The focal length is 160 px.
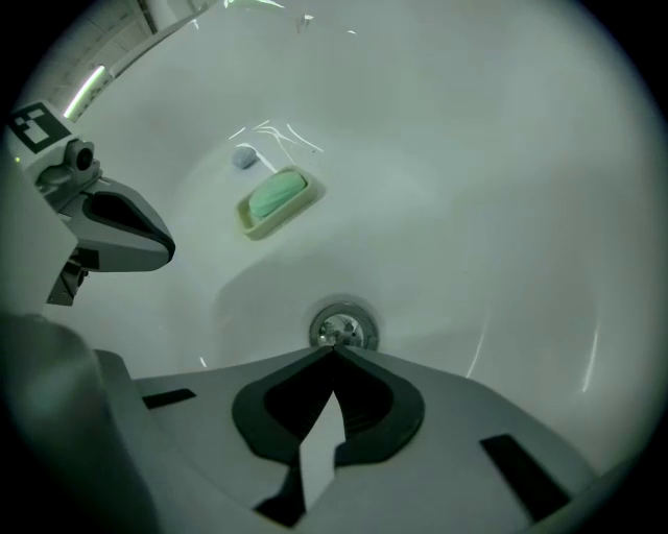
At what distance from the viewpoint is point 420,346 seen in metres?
0.143

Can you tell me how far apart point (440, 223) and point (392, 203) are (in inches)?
2.62

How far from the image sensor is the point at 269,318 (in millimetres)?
187

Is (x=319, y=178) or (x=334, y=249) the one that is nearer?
(x=334, y=249)

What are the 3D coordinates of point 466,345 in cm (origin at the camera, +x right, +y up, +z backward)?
(14.3, -8.6, -13.1)

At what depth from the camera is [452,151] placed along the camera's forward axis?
0.191 metres

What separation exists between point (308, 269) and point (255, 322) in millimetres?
101

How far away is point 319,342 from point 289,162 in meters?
0.308

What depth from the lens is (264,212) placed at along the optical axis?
0.208 m

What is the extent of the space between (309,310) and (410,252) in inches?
5.35

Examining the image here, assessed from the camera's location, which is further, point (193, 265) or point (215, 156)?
point (215, 156)

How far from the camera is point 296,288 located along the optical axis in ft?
0.627

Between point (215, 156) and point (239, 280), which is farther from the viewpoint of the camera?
point (215, 156)

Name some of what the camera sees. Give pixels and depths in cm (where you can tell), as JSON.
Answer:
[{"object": "tub", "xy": [491, 187]}, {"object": "soap dish", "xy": [280, 219], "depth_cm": 21.5}, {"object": "bathtub", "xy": [491, 156]}, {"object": "drain stopper", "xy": [342, 329], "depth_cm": 16.3}]

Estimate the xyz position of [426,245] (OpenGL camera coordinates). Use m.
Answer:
(0.109, 0.025, -0.171)

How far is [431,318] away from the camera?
0.149 m

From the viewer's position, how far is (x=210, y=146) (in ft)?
1.189

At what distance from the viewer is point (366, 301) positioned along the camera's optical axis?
0.169m
